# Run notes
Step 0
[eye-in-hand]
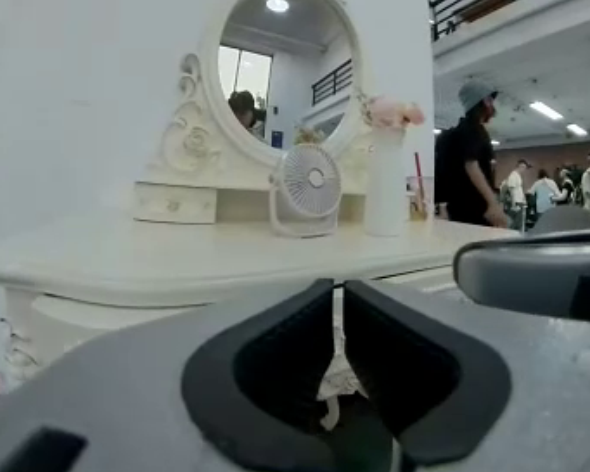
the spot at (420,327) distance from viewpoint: 6.7cm
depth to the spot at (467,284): 10.1cm
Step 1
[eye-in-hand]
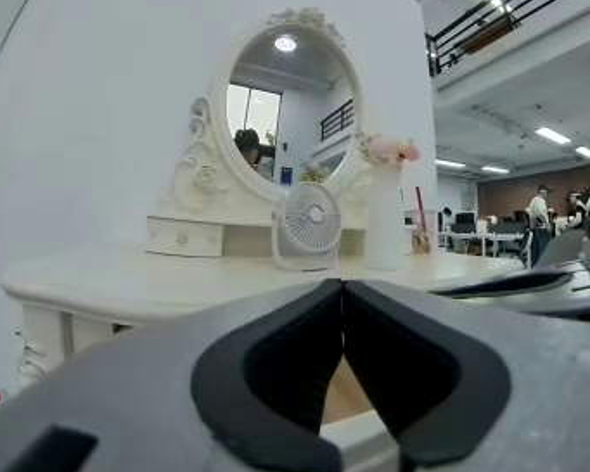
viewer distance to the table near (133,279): 38.0cm
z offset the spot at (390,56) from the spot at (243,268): 34.2cm
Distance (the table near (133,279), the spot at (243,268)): 20.2cm
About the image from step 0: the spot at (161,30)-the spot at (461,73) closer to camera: The spot at (161,30)
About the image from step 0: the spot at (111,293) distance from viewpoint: 25.4cm
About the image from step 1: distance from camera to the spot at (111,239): 64.8cm
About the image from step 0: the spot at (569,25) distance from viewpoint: 108.8cm
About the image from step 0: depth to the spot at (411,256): 40.3cm
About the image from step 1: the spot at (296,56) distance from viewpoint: 74.8cm
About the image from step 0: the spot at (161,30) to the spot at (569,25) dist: 335.8cm
